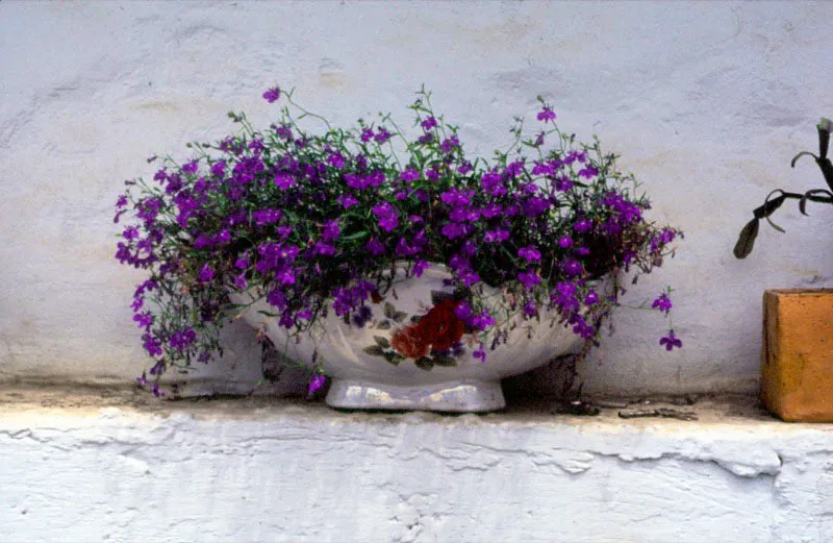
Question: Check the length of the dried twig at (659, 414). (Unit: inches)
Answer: It's 2.2 in long.

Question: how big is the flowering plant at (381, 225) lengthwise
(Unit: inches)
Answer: My estimate is 14.6 in.

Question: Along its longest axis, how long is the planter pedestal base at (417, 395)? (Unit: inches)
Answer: close to 4.9 in

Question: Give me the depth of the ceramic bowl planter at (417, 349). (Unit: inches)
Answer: Estimated at 40.2 in.

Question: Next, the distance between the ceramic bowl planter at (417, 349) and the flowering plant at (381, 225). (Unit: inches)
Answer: Around 3.8 in.

